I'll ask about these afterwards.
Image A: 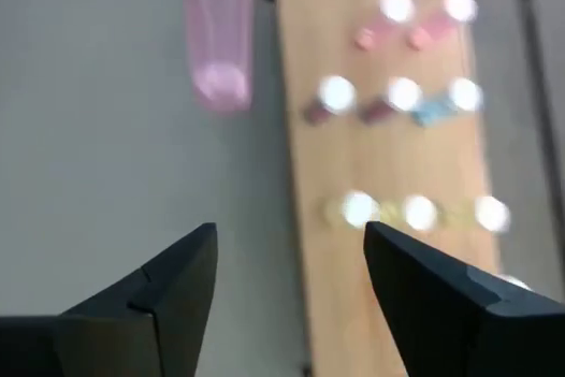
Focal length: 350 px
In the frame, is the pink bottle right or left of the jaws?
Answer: Right
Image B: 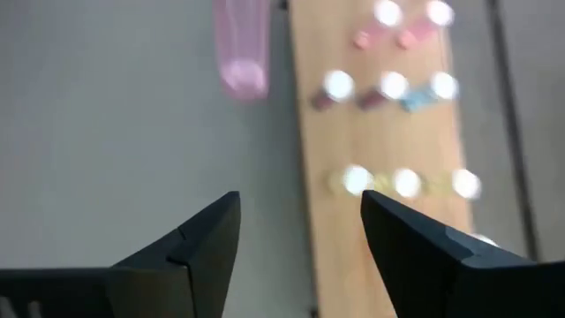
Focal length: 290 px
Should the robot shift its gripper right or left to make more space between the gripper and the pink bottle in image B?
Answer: Left
